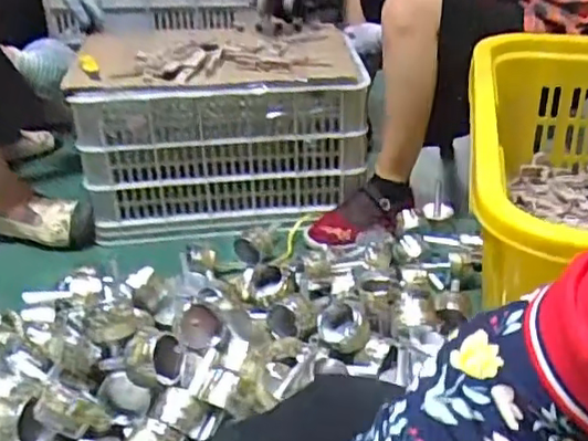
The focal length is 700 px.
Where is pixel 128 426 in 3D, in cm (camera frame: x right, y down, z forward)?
(-19.4, 24.3, 84.7)

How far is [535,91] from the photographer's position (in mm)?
1047

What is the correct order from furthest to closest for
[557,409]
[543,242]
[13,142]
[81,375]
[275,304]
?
[13,142] → [275,304] → [81,375] → [543,242] → [557,409]

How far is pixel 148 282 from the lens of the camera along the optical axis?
1059 mm

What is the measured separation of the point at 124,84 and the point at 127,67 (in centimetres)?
3.8

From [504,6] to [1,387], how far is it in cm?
96.7

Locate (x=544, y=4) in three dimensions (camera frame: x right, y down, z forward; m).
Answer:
(0.436, -0.375, 1.198)

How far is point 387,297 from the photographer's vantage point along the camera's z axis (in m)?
0.990

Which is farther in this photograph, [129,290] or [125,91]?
[125,91]

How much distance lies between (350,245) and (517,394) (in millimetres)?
926

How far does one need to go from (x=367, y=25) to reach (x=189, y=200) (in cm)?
48.2

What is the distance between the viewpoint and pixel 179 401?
31.67 inches

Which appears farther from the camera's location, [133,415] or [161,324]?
[161,324]

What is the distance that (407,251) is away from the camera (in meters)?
1.164

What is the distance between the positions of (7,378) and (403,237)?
0.646 metres

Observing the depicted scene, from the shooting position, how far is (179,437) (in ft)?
2.587

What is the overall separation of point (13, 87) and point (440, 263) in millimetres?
913

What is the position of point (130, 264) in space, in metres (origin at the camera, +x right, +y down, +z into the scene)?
(-0.299, 0.082, 1.326)

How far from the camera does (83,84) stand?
1178mm

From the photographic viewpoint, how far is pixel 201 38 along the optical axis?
1.290 meters

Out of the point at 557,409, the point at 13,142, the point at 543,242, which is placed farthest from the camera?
the point at 13,142

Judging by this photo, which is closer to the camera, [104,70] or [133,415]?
[133,415]

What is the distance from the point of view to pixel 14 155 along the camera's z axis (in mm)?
1564
